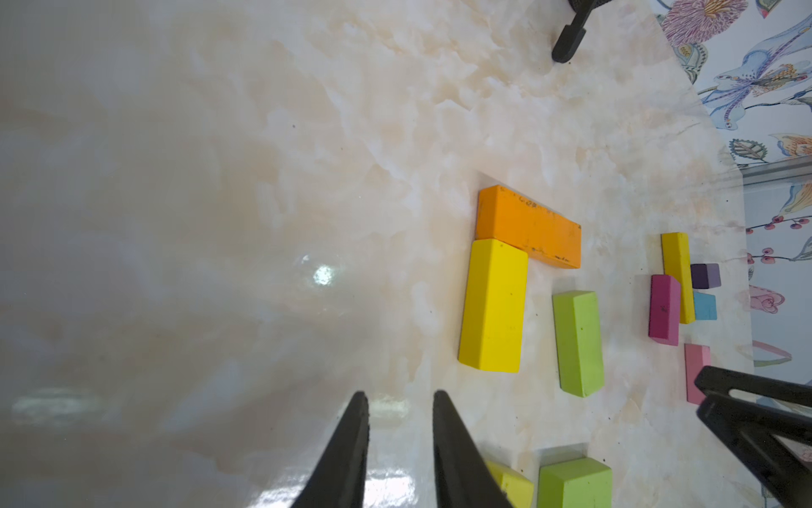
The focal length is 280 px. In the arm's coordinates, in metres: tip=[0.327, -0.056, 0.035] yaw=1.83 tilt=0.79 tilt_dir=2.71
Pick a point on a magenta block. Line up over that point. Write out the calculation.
Magenta block: at (665, 310)
Spot straight below the gripper: (367, 385)
Gap right in the image ~ 0.308 m
Gap up in the image ~ 0.015 m
Image right, in the arm's axes = (cos(yaw), sin(yaw)) = (cos(1.83), sin(1.83)) = (-0.256, 0.967)
Image up, in the arm's axes = (-sin(yaw), cos(yaw)) = (-0.967, -0.256)
Move = gap right * image right + gap up * image up = 0.308 * (-0.256, 0.967) + 0.015 * (-0.967, -0.256) = (-0.093, 0.294) m
New position = tip + move = (0.327, -0.056) + (-0.093, 0.294) = (0.234, 0.238) m
Length of the move = sqrt((-0.093)**2 + 0.294**2) = 0.308 m
Lined up before the move (within 0.02 m)? 0.308 >= 0.02, so no
